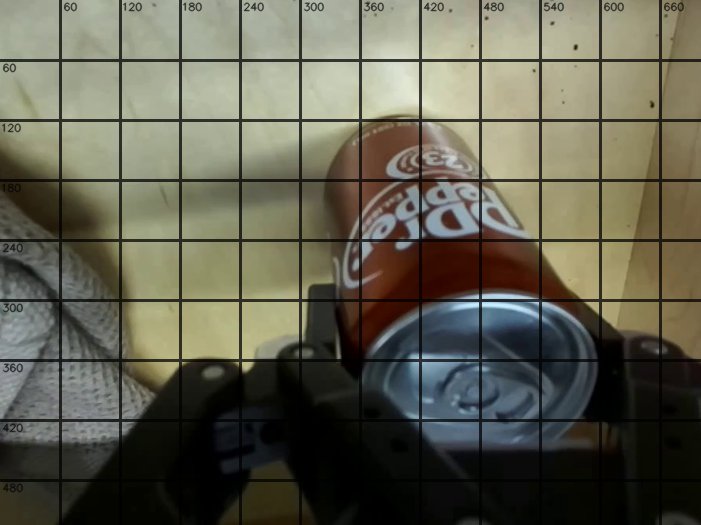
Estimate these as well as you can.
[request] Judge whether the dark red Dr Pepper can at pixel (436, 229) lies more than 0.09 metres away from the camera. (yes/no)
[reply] Yes.
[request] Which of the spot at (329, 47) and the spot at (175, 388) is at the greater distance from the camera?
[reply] Between the spot at (175, 388) and the spot at (329, 47), the one that lies farther from the camera is the spot at (329, 47).
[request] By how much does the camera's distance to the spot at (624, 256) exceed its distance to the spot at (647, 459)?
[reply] The depth gap between the spot at (647, 459) and the farther spot at (624, 256) is 0.159 metres.
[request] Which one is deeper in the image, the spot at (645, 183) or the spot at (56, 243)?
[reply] Looking at the spot at (56, 243) and the spot at (645, 183), the one further back is the spot at (645, 183).
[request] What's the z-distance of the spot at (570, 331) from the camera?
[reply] The spot at (570, 331) sits 0.126 metres from the camera.
